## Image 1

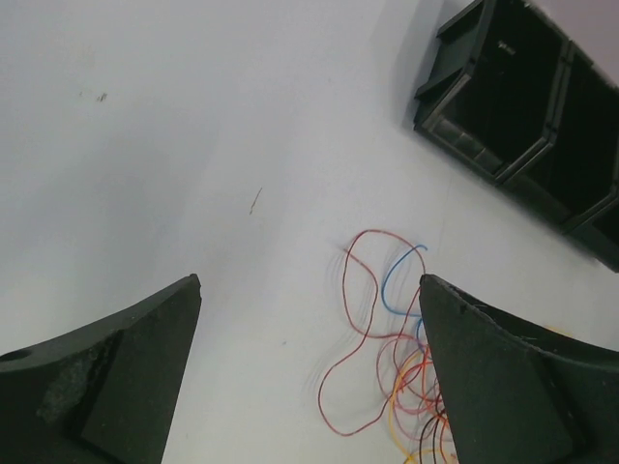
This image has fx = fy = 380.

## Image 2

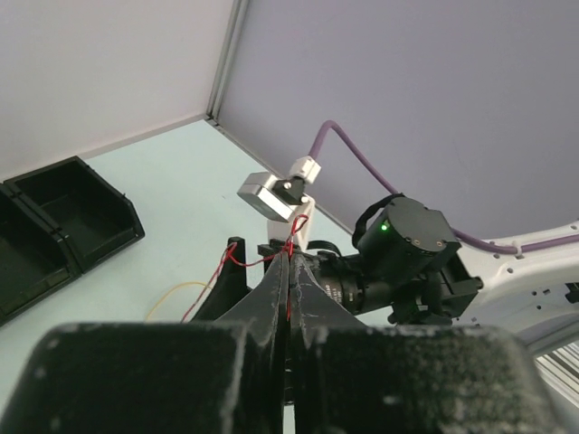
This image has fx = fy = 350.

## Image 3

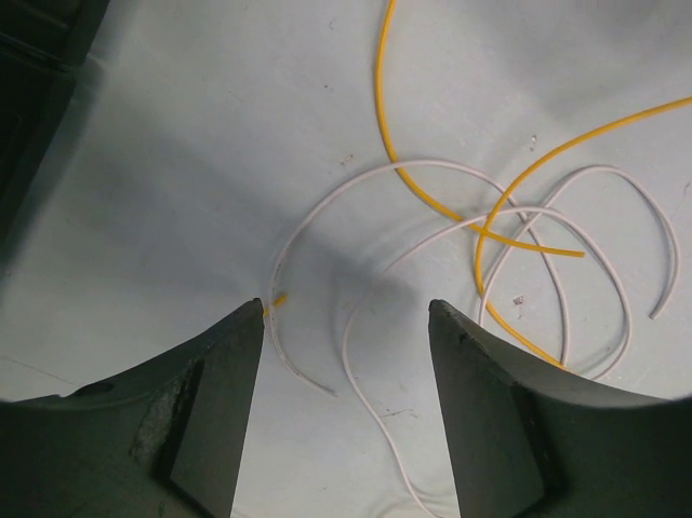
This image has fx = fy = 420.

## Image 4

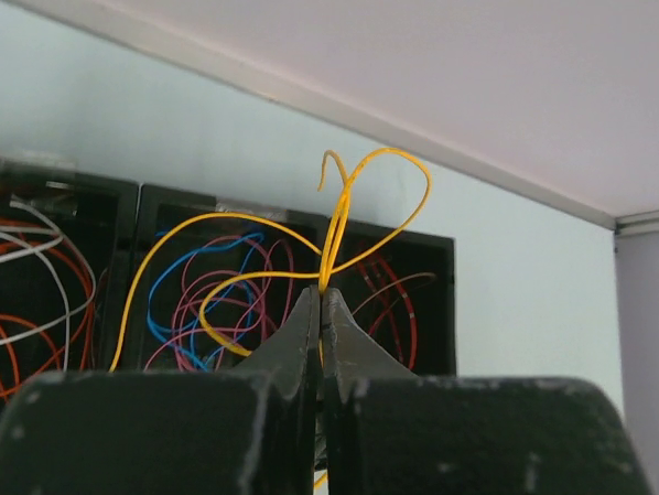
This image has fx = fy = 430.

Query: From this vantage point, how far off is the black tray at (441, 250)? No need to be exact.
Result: 347 mm
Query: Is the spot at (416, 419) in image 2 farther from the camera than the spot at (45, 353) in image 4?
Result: no
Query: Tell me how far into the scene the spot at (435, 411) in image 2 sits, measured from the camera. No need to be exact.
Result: 29 mm
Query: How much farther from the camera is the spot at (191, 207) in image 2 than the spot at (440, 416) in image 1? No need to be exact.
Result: 371 mm
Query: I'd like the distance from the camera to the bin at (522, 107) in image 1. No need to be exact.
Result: 419 mm
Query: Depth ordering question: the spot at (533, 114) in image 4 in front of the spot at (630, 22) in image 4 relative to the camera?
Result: no
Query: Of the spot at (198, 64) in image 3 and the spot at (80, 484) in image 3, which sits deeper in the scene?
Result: the spot at (198, 64) in image 3
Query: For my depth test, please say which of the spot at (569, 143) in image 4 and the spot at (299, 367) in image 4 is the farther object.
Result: the spot at (569, 143) in image 4
